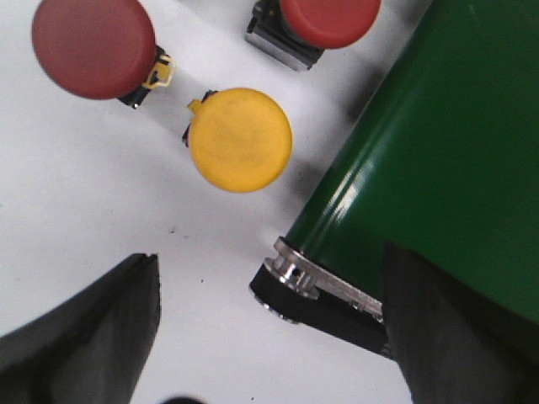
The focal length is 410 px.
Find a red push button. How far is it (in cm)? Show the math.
Pixel: (328, 24)
Edge pixels: (288, 24), (371, 24)
Span in pixels = 371 - 288 = 83 px
Actual span: about 3.1 cm
Depth = focal length * actual span / span in pixels = 410 * 3.1 / 83 = 15.3 cm
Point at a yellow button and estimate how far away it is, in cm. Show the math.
Pixel: (240, 132)
Edge pixels: (240, 88), (240, 192)
Span in pixels = 192 - 88 = 104 px
Actual span: about 3.8 cm
Depth = focal length * actual span / span in pixels = 410 * 3.8 / 104 = 15.0 cm
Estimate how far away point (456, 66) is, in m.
0.168
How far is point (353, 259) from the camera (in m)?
0.171
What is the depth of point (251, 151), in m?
0.151
